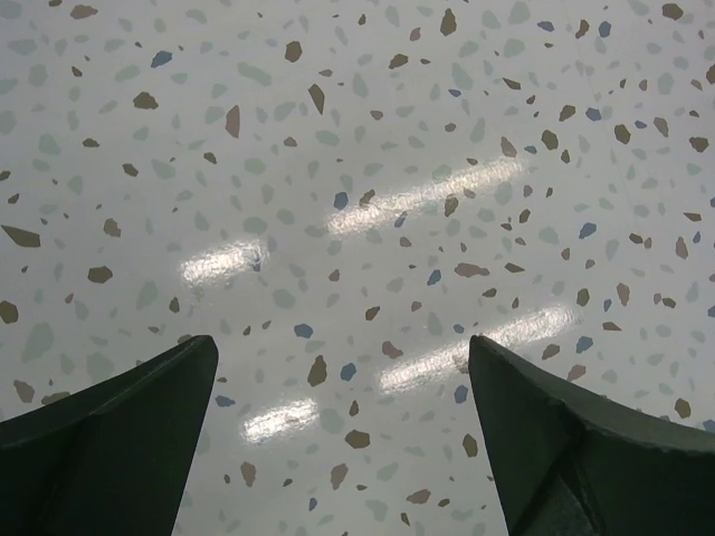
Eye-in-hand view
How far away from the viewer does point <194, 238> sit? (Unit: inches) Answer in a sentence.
Point <194, 238> appears at a camera distance of 14.2 inches.
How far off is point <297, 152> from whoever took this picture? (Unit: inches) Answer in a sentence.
The estimated depth of point <297, 152> from the camera is 14.6 inches.
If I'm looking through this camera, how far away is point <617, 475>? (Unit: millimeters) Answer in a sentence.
In camera coordinates, point <617, 475> has a depth of 63 millimeters.
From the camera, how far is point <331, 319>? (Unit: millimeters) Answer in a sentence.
The camera sees point <331, 319> at a depth of 369 millimeters.
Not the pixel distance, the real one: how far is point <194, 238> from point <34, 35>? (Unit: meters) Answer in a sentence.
In the real scene, point <194, 238> and point <34, 35> are separated by 0.210 meters, point to point.
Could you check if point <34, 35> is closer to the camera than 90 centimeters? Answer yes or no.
Yes.
